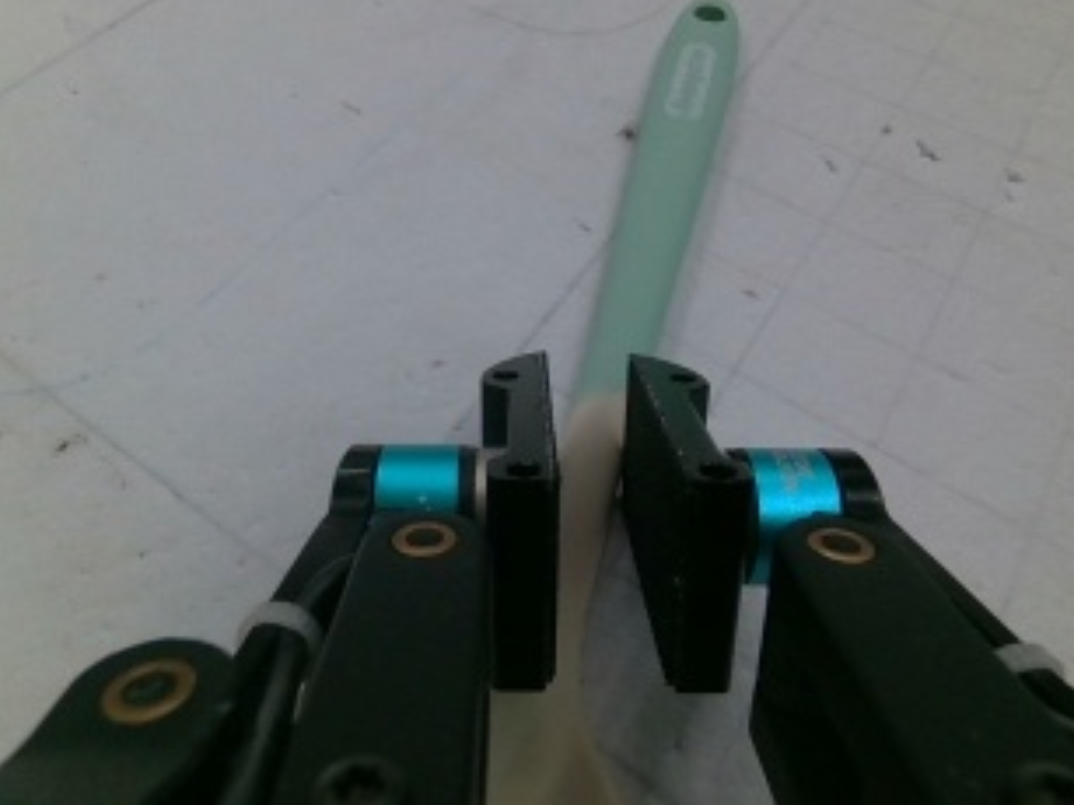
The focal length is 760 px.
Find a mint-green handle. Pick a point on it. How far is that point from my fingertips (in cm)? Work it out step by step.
Where the fingertips would meet: pixel (579, 435), depth ≈ 11.4 cm
Mint-green handle: pixel (687, 99), depth ≈ 15.3 cm
Ahead = object depth - fingertip depth = 15.3 - 11.4 = 3.9 cm
Right of the fingertips ≈ 2.5 cm
Down from the fingertips ≈ -6.5 cm
Straight-line distance = √(ahead² + right² + down²) = √(3.9² + 2.5² + (-6.5)²) = 8.0 cm
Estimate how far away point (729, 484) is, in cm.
7.2
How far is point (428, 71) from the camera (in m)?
0.163
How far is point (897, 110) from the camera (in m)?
0.157
